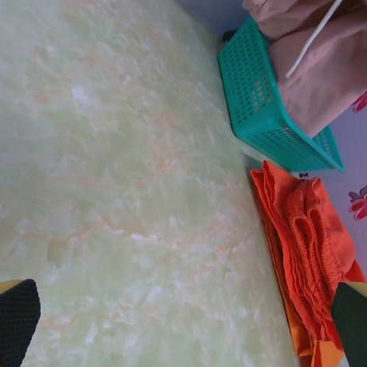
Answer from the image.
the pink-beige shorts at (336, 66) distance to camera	50.9 centimeters
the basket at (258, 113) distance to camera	49.3 centimeters
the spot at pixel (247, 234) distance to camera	46.1 centimeters
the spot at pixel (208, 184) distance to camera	42.2 centimeters
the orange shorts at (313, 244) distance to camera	46.5 centimeters
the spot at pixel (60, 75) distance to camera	28.2 centimeters
